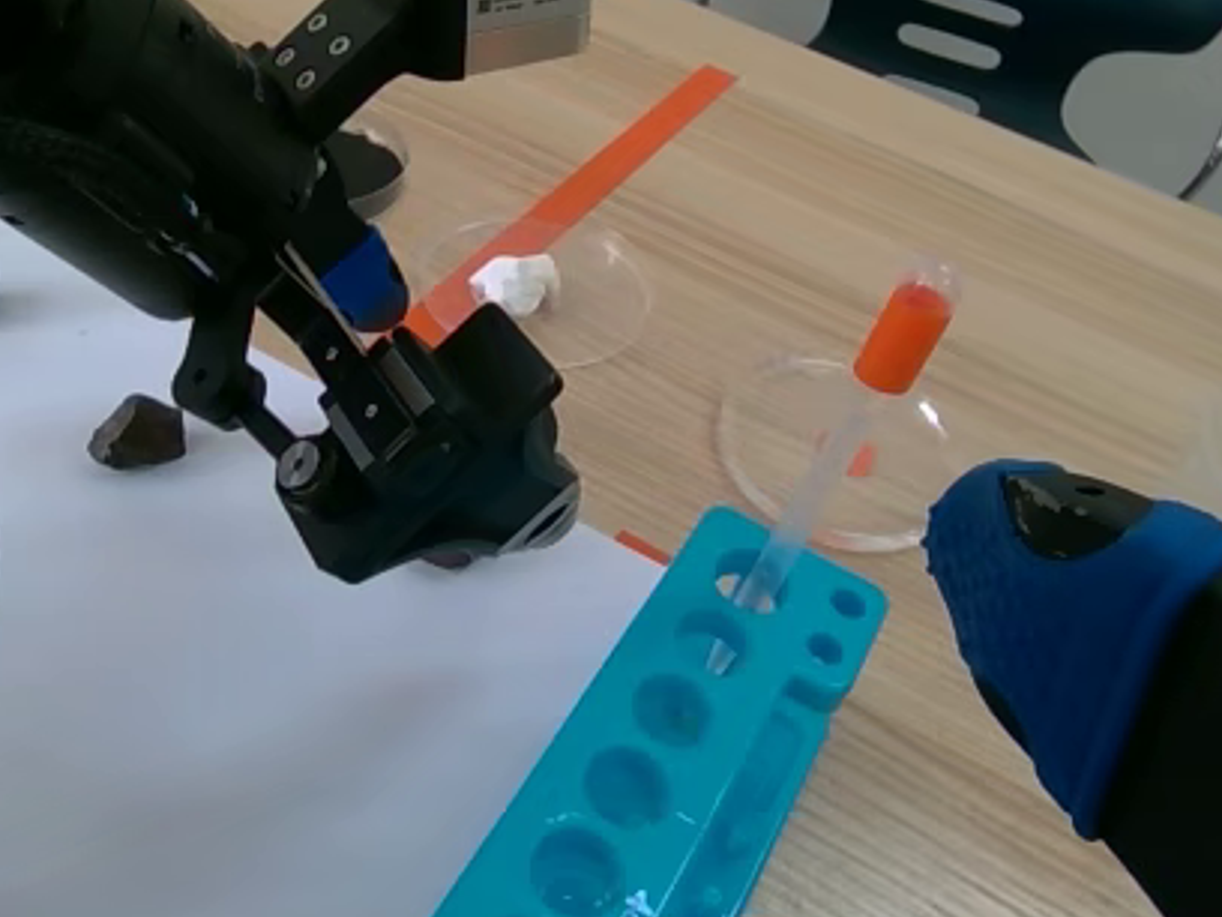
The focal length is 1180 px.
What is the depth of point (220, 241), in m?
0.24
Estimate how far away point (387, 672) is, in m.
0.34
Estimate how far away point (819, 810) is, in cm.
33.3
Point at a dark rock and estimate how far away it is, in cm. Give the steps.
Pixel: (145, 433)
Edges: (94, 433), (184, 433)
Apparent size = 184 - 94 = 90 px
Actual size ~ 2.7 cm
Depth = focal length * actual size / apparent size = 1180 * 2.7 / 90 = 35.4 cm
